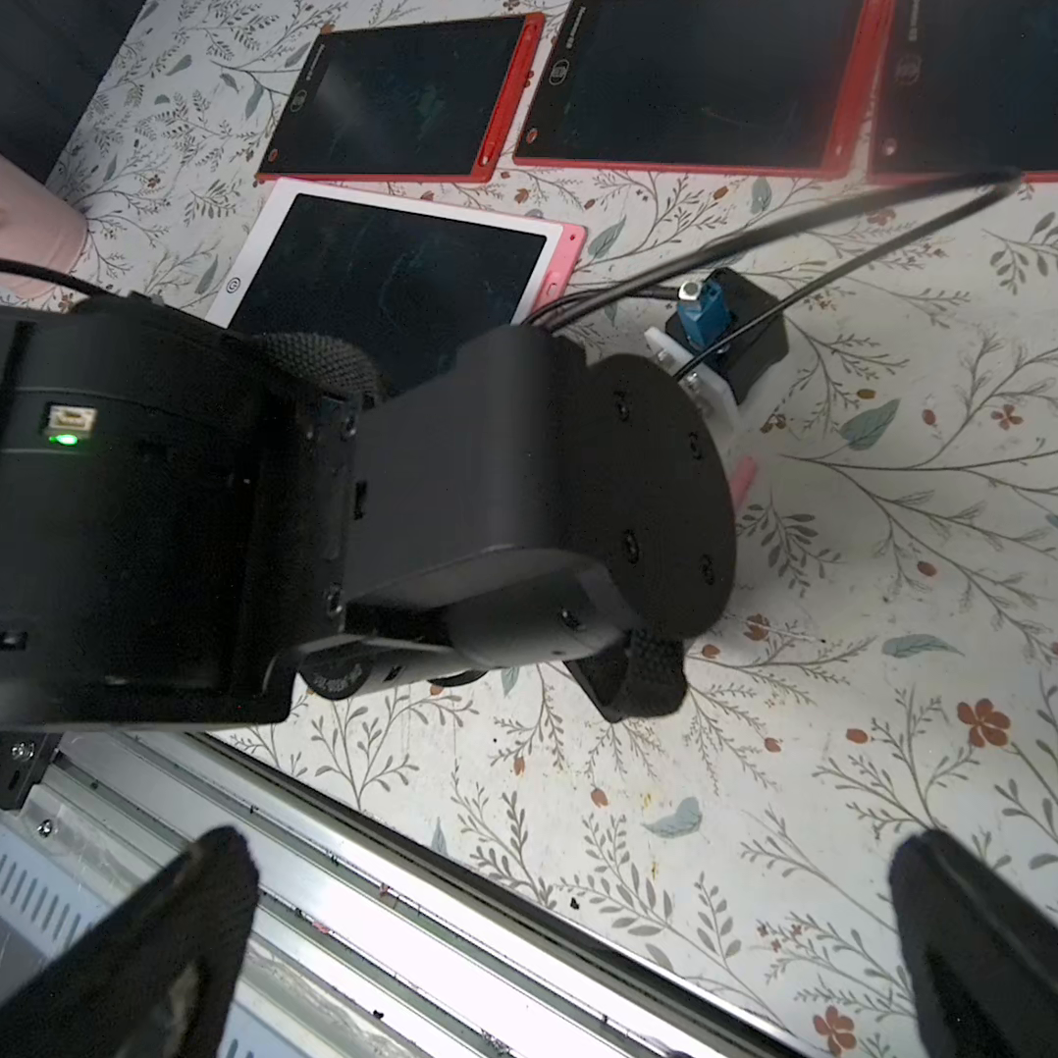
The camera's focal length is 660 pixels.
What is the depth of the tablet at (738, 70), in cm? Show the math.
True span ≈ 21.8 cm
Edge pixels: (547, 64), (871, 75)
Apparent span = sqrt((871 - 547)^2 + (75 - 64)^2) = 324 px
Distance = focal length * true span / apparent span = 660 * 21.8 / 324 = 44.4 cm
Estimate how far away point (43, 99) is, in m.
0.665
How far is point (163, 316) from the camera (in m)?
0.145
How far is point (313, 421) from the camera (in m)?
0.160
